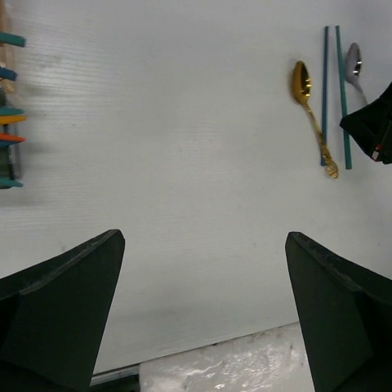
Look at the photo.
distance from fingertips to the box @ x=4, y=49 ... 0.221 m
